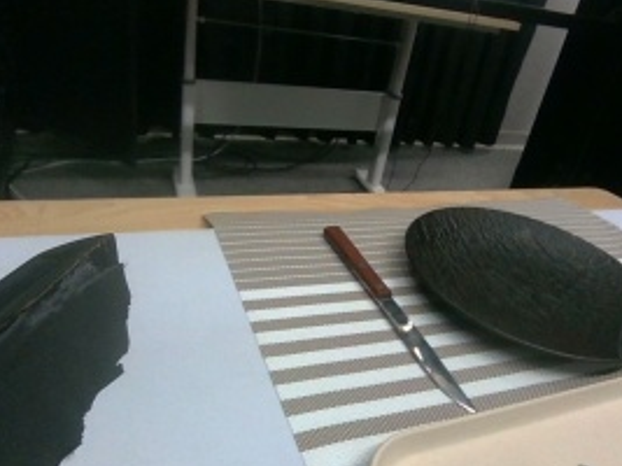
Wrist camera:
<question>How far is point <66, 192> located from point <422, 362>? Report lengths in feet. Number only.</question>
<answer>5.5</answer>
<question>how far away is point <66, 192> from the camera in this shot
Report lengths in feet. Number only.</question>
<answer>5.6</answer>
<question>distance camera point <422, 362>
Report lengths in feet. Number only.</question>
<answer>1.1</answer>
<question>Tell me how far into the scene point <327, 122> sits, measured from the camera. Report lengths in feet. Number only.</question>
<answer>6.2</answer>
<question>Kindly provide the distance between point <168, 131> and point <166, 61>. Report lengths in feet. Number only.</question>
<answer>1.0</answer>
